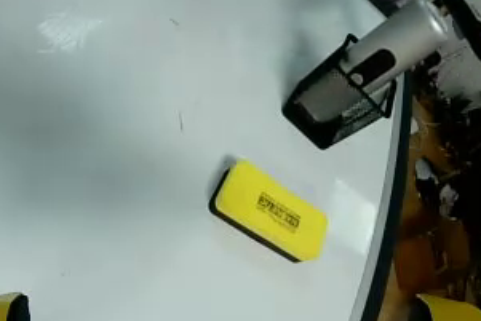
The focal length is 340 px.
More than 7 centimeters wide: is that true of the eraser?
no

Depth reading at the eraser? Tell me briefly.
28.8 centimeters or so.

How far into the scene is the probe, counting from the camera? Answer in a sentence.
I'd estimate 25.9 centimeters.

